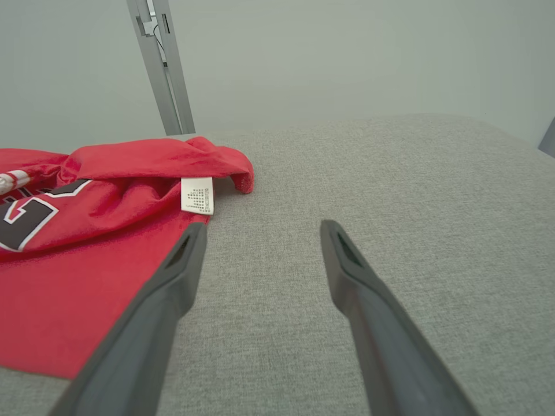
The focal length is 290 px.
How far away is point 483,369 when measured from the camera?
151 mm

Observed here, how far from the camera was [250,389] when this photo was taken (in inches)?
5.64

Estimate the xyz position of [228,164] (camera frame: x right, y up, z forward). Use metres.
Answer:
(-0.040, 0.035, 0.229)

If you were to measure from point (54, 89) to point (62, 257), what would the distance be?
625 millimetres

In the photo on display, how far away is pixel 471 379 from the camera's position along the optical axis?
14.8cm

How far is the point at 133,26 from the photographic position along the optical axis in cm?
55.2

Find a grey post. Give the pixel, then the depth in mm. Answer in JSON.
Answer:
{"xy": [160, 64], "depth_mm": 601}

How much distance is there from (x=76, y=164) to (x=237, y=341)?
0.743 ft

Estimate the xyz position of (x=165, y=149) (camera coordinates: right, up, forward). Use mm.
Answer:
(-102, 53, 253)

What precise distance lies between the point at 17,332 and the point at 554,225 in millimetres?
389

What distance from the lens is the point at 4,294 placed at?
172mm

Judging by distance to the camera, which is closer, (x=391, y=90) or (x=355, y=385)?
(x=355, y=385)

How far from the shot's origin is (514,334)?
0.543ft

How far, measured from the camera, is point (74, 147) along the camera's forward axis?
2.262 ft

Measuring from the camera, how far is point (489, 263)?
0.670 feet

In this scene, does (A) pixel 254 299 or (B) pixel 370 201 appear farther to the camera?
(B) pixel 370 201

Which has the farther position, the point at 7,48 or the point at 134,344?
the point at 7,48

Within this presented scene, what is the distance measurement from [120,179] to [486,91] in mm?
836
